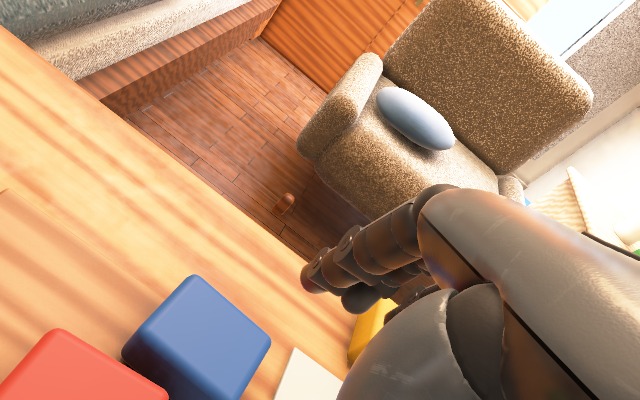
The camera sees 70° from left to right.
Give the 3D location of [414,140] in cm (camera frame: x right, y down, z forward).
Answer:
(36.2, -22.8, 174.7)

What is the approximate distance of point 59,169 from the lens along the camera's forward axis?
50.2cm

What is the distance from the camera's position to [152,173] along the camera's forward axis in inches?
22.73

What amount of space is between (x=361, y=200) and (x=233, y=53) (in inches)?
50.88

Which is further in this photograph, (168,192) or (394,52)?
(394,52)

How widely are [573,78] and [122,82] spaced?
5.788 ft

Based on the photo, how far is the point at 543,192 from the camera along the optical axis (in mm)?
3593

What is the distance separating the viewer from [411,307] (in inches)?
3.64

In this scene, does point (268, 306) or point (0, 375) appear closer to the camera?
point (0, 375)

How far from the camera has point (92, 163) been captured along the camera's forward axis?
533mm

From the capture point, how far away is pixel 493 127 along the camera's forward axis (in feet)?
6.822

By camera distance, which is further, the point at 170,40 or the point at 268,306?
the point at 170,40

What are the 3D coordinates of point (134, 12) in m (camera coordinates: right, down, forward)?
(-0.556, -0.562, 1.368)

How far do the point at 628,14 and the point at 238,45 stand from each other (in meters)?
2.324

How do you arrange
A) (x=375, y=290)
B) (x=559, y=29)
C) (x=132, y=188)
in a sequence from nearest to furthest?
(x=375, y=290) → (x=132, y=188) → (x=559, y=29)

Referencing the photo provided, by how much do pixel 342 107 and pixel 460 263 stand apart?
154.2 cm

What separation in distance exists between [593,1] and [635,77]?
0.557 m

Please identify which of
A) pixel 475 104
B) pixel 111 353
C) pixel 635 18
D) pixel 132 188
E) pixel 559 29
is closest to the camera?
pixel 111 353

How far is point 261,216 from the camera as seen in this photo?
73.75 inches

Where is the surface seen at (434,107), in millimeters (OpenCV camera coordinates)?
(529, -427, 2107)

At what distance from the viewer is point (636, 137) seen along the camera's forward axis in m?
3.100

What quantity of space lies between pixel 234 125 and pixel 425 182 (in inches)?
37.16

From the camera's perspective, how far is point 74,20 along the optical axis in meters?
1.083
